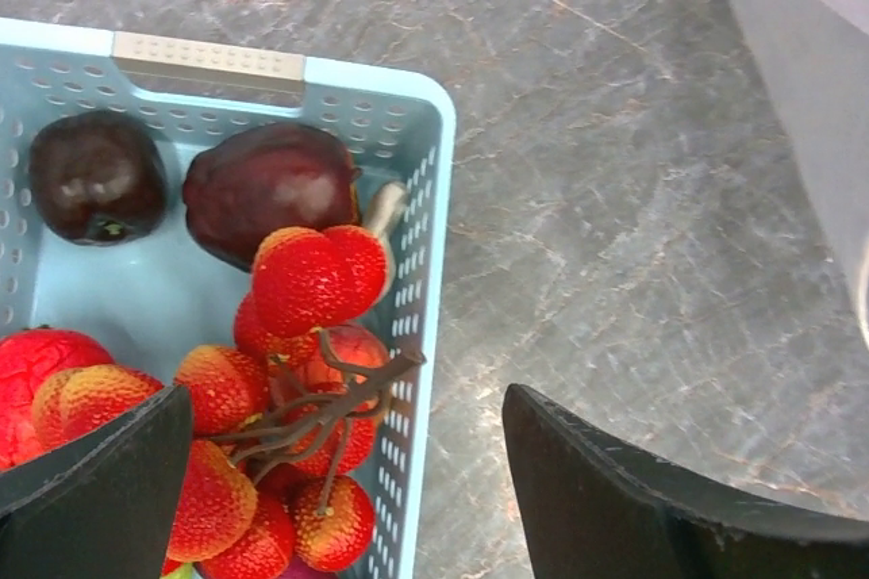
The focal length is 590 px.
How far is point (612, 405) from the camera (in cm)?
32.7
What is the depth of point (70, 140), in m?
0.261
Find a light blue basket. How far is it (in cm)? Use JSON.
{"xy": [149, 294], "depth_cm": 31.0}
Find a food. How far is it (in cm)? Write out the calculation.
Pixel: (96, 172)
Endpoints: (32, 194), (162, 163)
Size in the image = √((162 - 32)² + (194 - 163)²) = 134 px
Real size ≈ 5.9 cm
Depth = focal length × real size / size in the image = 590 × 5.9 / 134 = 26.0 cm
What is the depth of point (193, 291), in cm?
31.1
